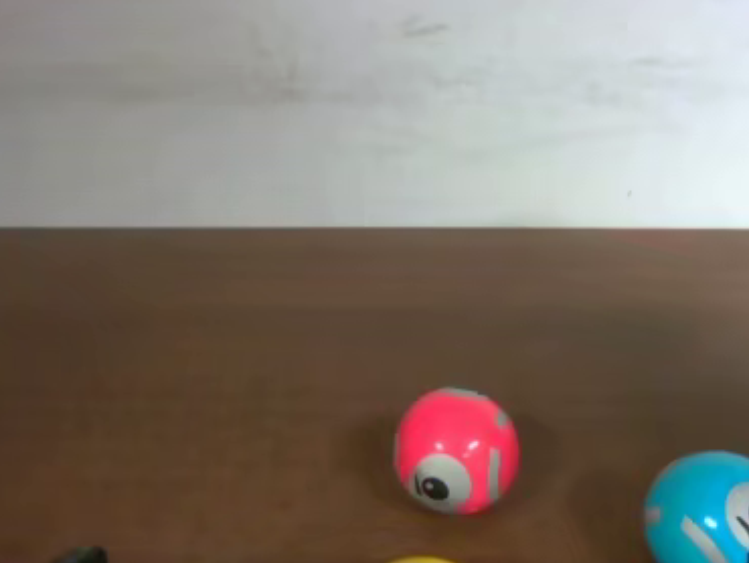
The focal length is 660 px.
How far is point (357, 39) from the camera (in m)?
0.536
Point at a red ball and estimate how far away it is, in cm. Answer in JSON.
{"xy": [458, 442], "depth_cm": 29.0}
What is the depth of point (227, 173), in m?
0.602
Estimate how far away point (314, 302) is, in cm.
50.1
